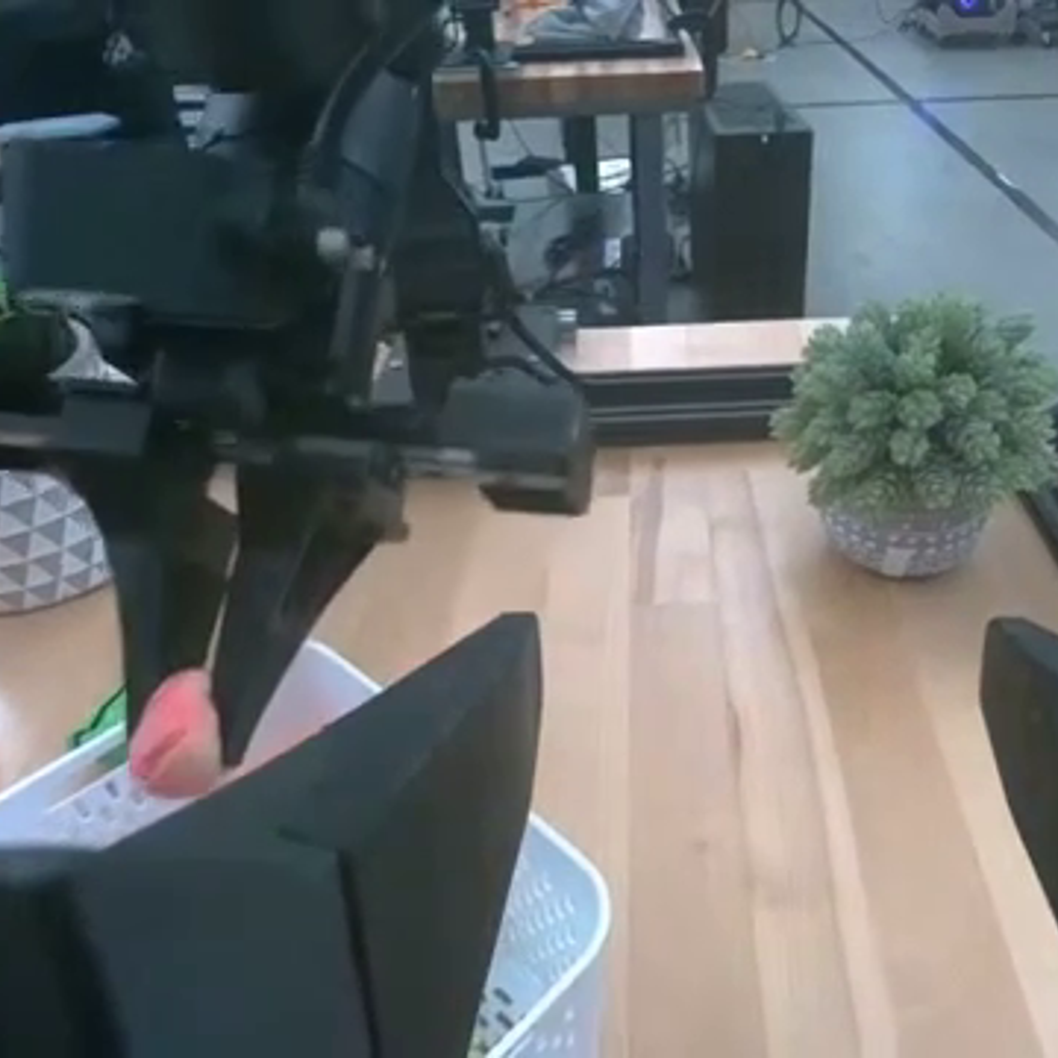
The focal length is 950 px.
**Question:** The potted plant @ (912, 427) would fall on which page of a book spread, right or left, if the image is printed as-is?
**Answer:** right

**Question:** In a horizontally flipped print of this photo, which half, right or left, should you tell a friend to check for the potted plant?
**Answer:** left

